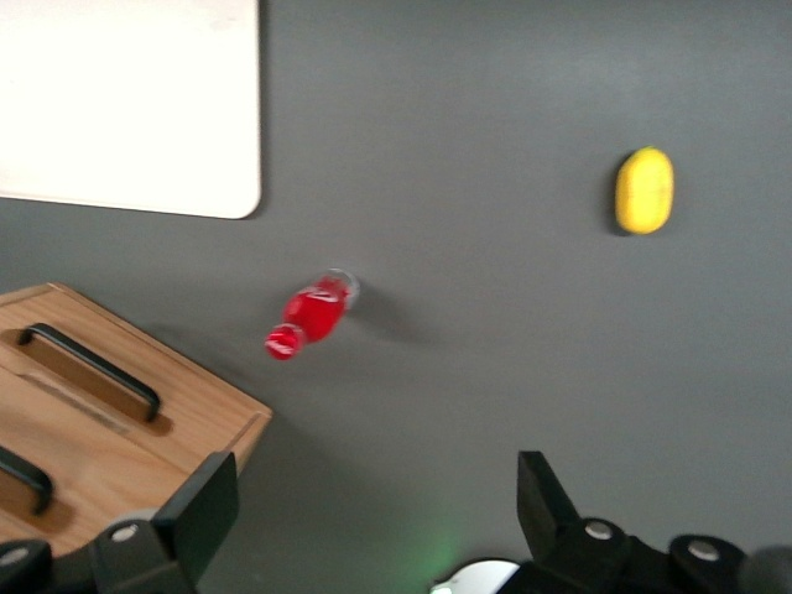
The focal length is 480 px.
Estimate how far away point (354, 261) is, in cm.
57.0
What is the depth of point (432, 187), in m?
0.535
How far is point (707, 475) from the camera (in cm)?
59.8
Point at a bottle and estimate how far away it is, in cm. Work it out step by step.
Pixel: (314, 309)
Edges: (290, 298), (331, 331)
Apparent span = √((331 - 290)² + (331 - 298)²) = 53 px
Real span ≈ 5.2 cm
Depth = focal length · real span / apparent span = 480 · 5.2 / 53 = 47.1 cm
